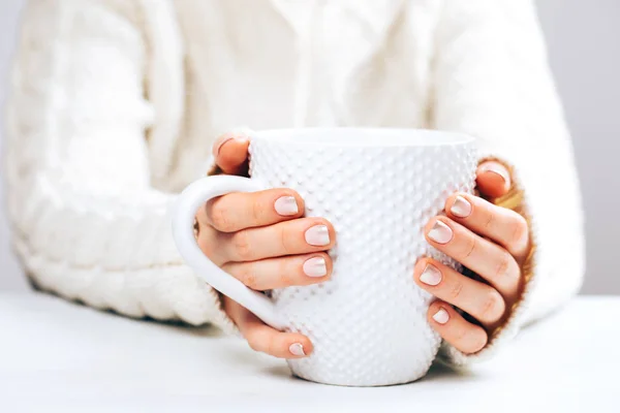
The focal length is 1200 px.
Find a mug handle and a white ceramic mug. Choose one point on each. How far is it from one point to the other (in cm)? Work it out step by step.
Mug handle: at (202, 260), depth ≈ 53.5 cm
White ceramic mug: at (363, 252), depth ≈ 52.3 cm
Offset in the image plane ≈ 7.2 cm
Depth offset = 53.5 - 52.3 = 1.2 cm
Distance = √(offset in the image plane² + depth offset²) = √(7.2² + 1.2²) = 7.3 cm
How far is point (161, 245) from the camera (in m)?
0.682
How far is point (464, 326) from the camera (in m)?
0.558
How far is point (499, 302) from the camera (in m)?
0.565
